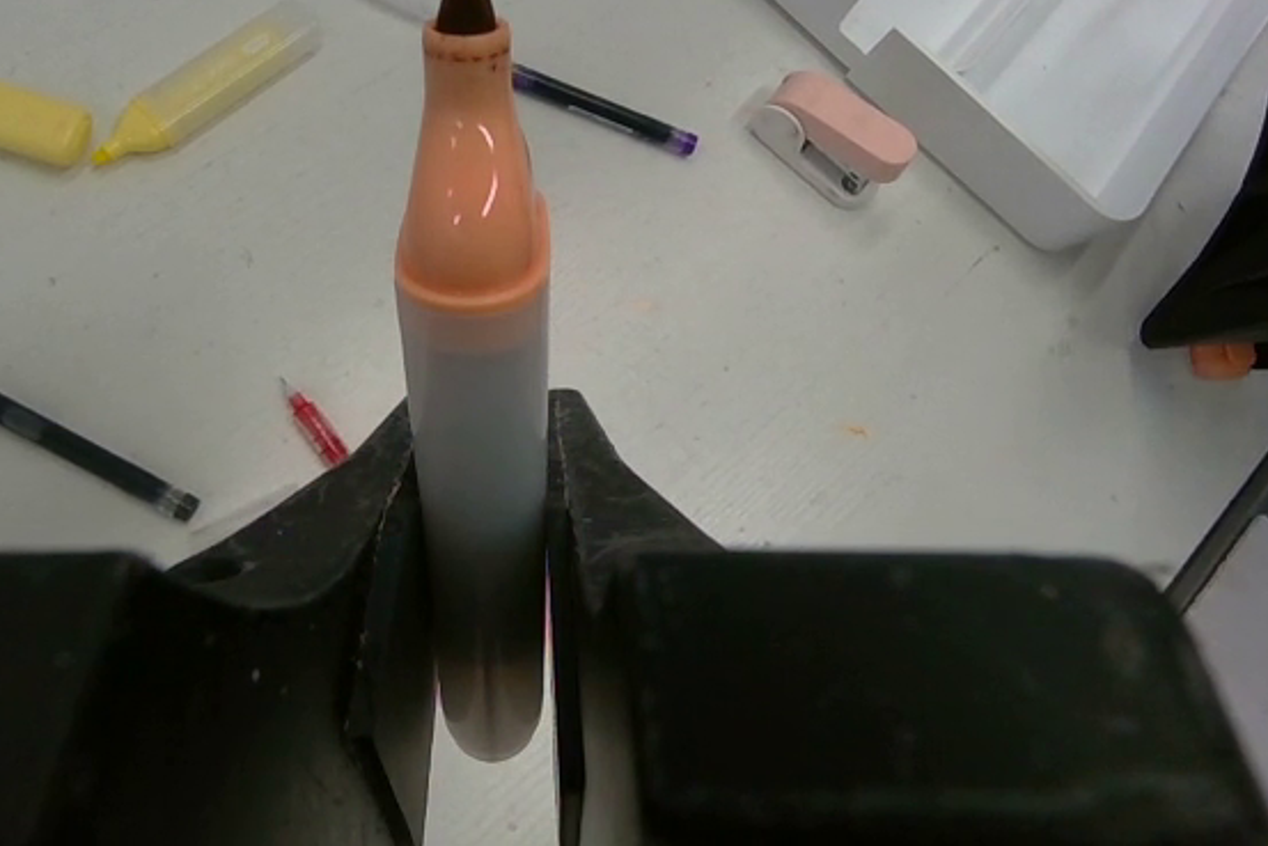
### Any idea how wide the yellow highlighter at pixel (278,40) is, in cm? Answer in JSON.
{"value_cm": 2.4}

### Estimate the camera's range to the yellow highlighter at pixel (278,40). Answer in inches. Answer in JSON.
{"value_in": 14.5}

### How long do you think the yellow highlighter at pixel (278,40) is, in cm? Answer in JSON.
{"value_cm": 10.4}

